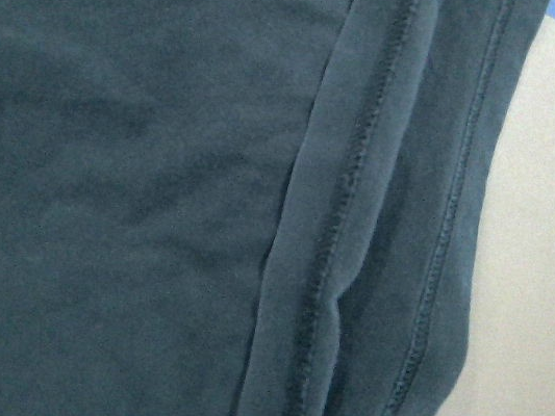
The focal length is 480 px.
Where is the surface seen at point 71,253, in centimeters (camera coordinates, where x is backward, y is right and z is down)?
(-14.7, -6.4, 1.4)

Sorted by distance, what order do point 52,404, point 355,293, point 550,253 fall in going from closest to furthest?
point 52,404 < point 355,293 < point 550,253

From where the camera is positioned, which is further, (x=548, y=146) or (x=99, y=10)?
(x=548, y=146)

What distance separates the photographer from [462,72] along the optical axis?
18.4 cm

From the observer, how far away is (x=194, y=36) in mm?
161

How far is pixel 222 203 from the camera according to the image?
15.9 cm

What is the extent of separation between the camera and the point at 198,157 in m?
0.158

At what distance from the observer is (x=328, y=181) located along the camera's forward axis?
0.165 meters

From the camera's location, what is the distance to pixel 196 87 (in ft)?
0.525

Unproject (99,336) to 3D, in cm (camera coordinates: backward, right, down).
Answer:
(-14.7, -5.5, 4.0)

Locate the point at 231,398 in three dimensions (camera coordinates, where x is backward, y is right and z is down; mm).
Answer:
(-155, -15, 62)

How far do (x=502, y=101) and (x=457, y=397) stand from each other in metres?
0.115

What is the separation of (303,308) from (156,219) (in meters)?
0.056

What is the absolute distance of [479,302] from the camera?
0.185 m

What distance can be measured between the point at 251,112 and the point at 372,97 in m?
0.045

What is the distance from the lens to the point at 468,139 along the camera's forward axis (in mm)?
181

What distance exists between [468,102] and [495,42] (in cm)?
2.9

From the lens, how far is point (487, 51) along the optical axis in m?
0.187

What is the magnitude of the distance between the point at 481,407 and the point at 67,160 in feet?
0.563

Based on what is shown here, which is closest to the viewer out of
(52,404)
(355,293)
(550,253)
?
(52,404)

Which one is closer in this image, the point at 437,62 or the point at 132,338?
the point at 132,338

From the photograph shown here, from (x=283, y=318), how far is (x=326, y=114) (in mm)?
72

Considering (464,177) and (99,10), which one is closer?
(99,10)
